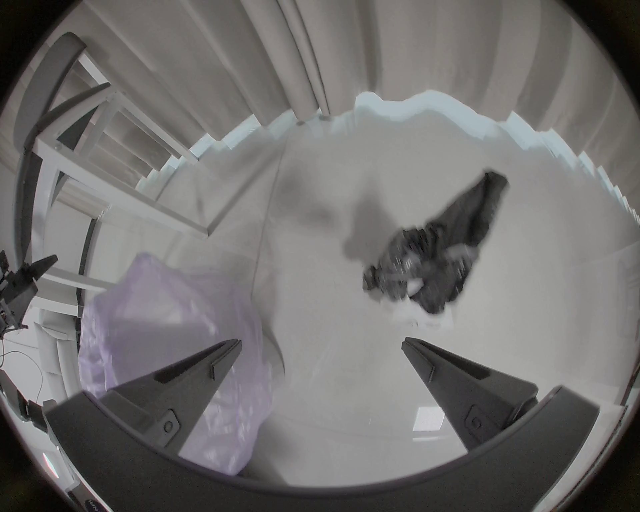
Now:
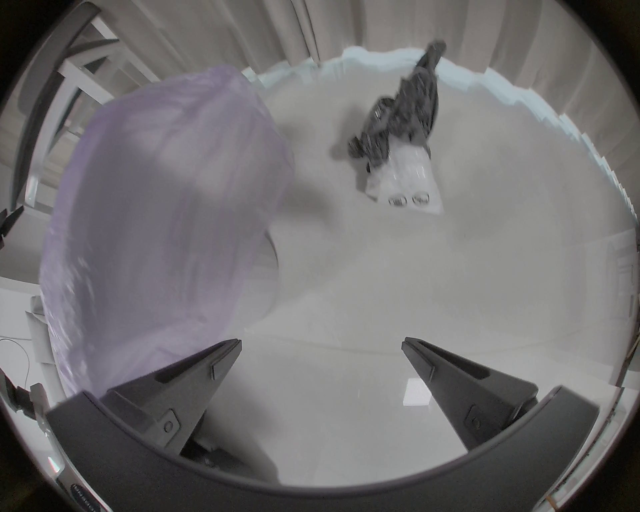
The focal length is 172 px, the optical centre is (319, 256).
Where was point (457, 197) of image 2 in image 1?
[470, 303]
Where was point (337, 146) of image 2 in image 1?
[351, 241]
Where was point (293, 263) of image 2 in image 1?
[308, 366]
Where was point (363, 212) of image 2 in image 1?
[375, 325]
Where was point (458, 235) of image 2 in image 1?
[464, 344]
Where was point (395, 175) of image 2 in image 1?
[410, 311]
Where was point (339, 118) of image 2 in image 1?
[353, 201]
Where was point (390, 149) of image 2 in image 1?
[408, 295]
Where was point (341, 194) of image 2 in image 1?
[354, 304]
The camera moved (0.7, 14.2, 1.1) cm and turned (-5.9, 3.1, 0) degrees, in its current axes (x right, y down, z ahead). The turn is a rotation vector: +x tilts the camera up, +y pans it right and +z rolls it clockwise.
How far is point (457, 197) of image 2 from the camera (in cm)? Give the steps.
In image 1: (470, 303)
Lens distortion: too large to triangulate
Estimated depth ≈ 21.5 cm
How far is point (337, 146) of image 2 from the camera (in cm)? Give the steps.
In image 1: (351, 241)
Lens distortion: too large to triangulate
Estimated depth ≈ 27.3 cm
